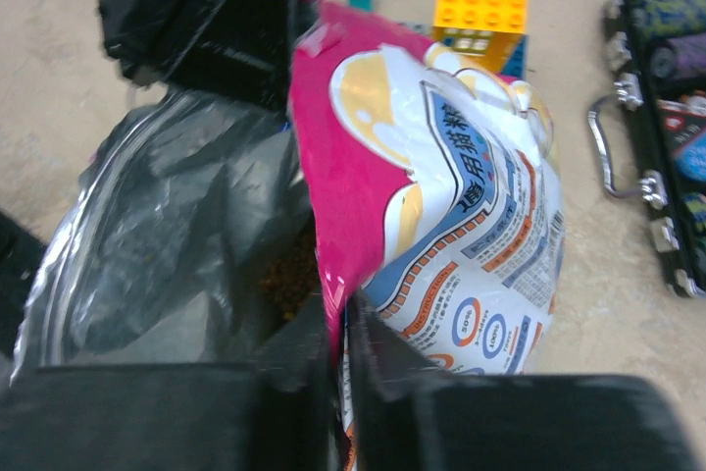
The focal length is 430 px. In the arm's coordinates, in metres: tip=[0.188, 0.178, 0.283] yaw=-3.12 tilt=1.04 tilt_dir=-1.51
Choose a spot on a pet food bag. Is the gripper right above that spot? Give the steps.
Pet food bag: at (427, 149)
Going straight down, the gripper lands at: (362, 332)
Offset right in the image: about 0.030 m
Offset up in the image: about 0.051 m
Image right, in the arm's axes = (cos(yaw), sin(yaw)) = (cos(-3.12), sin(-3.12)) = (-1.000, -0.022)
Image up, in the arm's axes = (-sin(yaw), cos(yaw)) = (0.022, -1.000)
Move = offset right * image right + offset up * image up = 0.030 * (-1.000, -0.022) + 0.051 * (0.022, -1.000) = (-0.029, -0.052) m
Target = tip + move = (0.188, 0.178) + (-0.029, -0.052) = (0.159, 0.126) m
Length of the move = sqrt((-0.029)^2 + (-0.052)^2) = 0.060 m
Lined up (within 0.02 m)? 0.060 >= 0.02, so no
